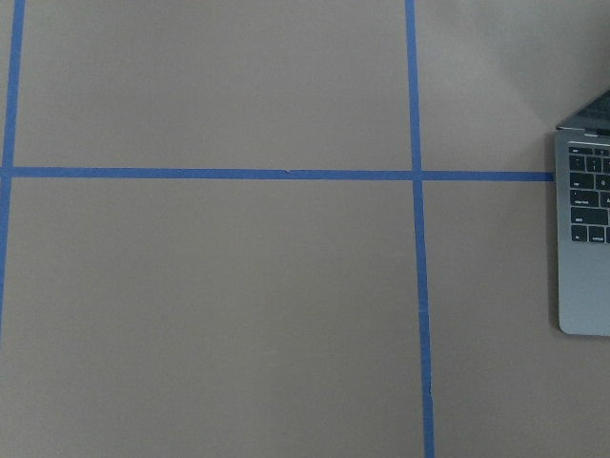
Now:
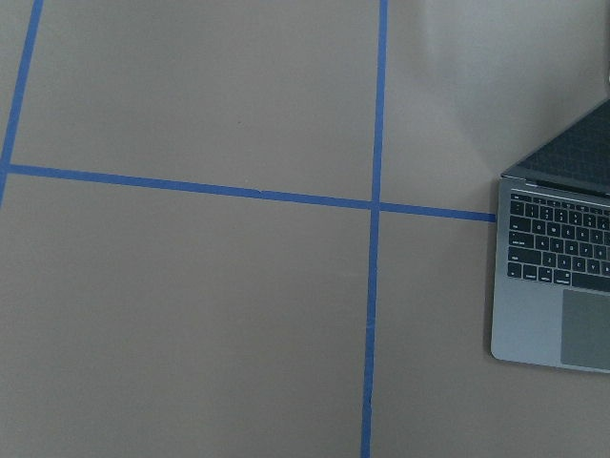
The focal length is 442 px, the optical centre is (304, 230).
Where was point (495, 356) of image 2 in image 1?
[564, 331]
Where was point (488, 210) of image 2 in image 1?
[544, 168]
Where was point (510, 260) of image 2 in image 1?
[573, 222]
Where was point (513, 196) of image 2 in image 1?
[571, 149]
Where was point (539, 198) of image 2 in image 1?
[601, 150]
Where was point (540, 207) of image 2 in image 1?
[603, 159]
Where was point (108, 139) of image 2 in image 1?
[115, 129]
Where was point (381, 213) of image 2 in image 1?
[424, 183]
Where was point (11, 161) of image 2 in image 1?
[14, 164]
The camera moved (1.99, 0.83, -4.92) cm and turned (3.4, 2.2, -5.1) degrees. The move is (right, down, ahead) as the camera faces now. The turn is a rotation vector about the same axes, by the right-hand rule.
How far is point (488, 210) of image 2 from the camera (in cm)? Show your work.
Match in image 1: (544, 168)
Lens distortion: small
Without the rotation = (544, 168) rotated by (-3.4, -2.2, 5.1) degrees = (525, 216)
Shift in x = 525 − 488 = 37 px
Pixels from centre = 525 − 304 = 221 px
Depth = (focal length × move right − pixels from centre × move ahead) / shift = (442 × 1.99 − 221 × (-4.92)) / 37 = (879.58 − (-1087.32)) / 37 = 1966.9 / 37 = 53.2 cm
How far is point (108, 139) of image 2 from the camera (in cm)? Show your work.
Match in image 1: (115, 129)
Lens distortion: small
Without the rotation = (115, 129) rotated by (-3.4, -2.2, 5.1) degrees = (106, 138)
Shift in x = 106 − 108 = -2 px, too small to triangulate
Estimated depth ≈ 48.6 cm
